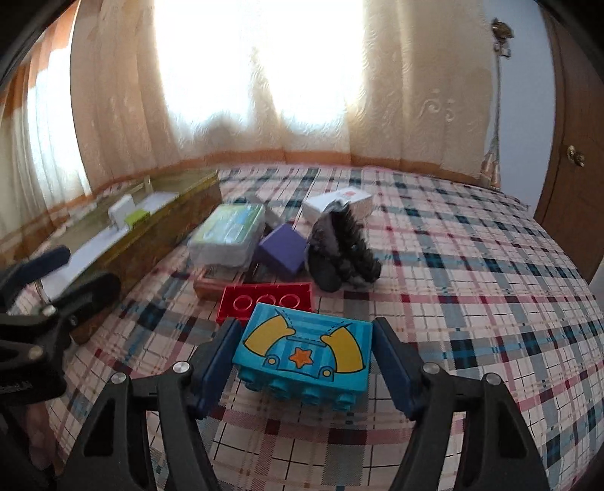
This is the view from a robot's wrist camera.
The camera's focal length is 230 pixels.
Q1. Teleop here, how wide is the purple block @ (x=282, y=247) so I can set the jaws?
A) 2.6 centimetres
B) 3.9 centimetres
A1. B)

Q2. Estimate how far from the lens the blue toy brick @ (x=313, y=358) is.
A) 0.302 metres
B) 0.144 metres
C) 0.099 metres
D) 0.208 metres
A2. C)

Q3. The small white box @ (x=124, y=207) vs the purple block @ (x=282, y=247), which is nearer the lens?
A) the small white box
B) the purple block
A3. B)

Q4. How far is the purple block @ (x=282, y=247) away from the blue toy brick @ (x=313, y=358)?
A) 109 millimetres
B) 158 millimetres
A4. A)

